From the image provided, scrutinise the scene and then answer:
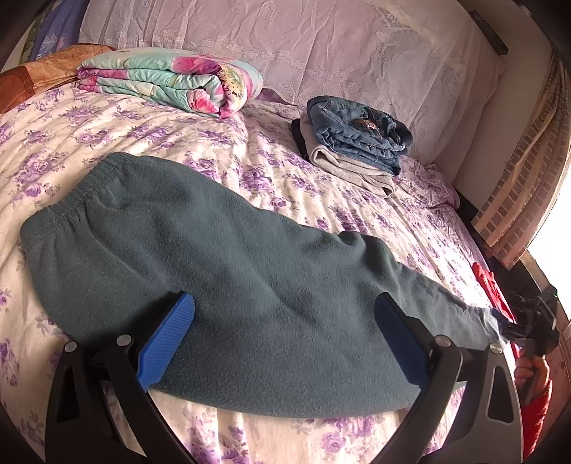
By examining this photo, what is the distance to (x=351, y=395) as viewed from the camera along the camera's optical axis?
0.344 ft

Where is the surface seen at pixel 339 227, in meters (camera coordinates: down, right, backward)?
(-0.009, 0.071, -0.275)

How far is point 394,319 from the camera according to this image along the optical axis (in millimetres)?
85

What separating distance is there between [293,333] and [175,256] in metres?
0.083

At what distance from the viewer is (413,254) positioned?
315mm

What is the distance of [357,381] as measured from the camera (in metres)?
0.115

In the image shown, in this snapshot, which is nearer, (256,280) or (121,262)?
(121,262)

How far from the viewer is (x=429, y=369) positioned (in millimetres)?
53

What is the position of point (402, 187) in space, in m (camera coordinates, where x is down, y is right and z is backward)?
(-0.166, 0.422, -0.691)

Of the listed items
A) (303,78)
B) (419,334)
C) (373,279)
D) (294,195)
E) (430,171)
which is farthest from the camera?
(430,171)

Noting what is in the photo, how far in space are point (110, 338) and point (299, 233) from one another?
0.167 meters

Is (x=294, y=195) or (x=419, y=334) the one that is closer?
(x=419, y=334)

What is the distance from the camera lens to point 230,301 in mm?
116

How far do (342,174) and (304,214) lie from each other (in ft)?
0.778

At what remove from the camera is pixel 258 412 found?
0.079 metres

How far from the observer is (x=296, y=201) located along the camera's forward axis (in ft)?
0.895

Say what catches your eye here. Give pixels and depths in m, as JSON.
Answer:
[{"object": "folded floral quilt", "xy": [167, 78], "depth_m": 0.307}, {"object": "purple-flowered sheet", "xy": [149, 128], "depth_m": 0.236}]

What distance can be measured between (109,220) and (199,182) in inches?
2.68
